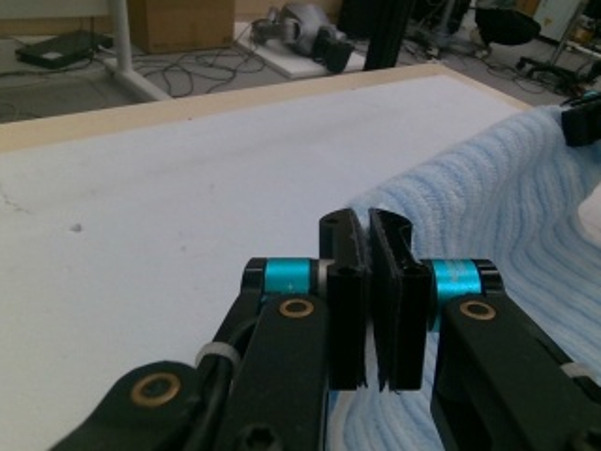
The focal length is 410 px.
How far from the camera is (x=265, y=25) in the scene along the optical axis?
95.63 inches

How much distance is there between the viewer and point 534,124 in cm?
22.7

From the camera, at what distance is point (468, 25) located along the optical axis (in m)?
3.152

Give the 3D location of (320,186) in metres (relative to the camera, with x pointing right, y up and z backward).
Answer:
(0.015, 0.028, -0.297)

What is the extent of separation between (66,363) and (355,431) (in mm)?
120

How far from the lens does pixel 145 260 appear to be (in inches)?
8.61

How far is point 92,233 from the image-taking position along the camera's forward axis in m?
0.228

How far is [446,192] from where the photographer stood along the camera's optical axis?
0.183 m

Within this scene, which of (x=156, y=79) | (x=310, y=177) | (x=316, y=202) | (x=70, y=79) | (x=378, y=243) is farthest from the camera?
(x=156, y=79)

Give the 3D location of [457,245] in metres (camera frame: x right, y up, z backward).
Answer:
(0.076, -0.009, -0.193)

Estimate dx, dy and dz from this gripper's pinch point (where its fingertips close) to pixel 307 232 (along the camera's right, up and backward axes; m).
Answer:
(-0.011, 0.003, -0.144)

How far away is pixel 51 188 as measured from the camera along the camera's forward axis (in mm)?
251

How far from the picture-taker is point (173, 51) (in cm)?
220.0

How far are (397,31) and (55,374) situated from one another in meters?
1.420

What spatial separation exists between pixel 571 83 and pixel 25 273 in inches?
144.12

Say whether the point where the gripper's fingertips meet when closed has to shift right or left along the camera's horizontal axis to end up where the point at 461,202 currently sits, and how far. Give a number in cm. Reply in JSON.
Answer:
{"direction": "right", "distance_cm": 6.0}

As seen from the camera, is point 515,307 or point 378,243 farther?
point 378,243

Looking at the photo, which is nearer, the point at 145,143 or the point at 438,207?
the point at 438,207

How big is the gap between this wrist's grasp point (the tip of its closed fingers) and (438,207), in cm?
8.3

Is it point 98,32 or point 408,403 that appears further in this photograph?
point 98,32

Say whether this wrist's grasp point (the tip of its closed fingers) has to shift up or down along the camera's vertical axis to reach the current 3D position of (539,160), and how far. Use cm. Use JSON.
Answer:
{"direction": "up", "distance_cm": 4.5}

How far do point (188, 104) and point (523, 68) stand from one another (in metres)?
3.491

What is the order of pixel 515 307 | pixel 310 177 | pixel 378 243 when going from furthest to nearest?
1. pixel 310 177
2. pixel 378 243
3. pixel 515 307

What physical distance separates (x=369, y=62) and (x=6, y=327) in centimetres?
140.2

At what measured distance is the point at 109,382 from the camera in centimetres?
16.6

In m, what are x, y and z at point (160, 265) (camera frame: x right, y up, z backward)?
(-0.073, -0.021, -0.217)

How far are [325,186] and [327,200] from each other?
1.6 cm
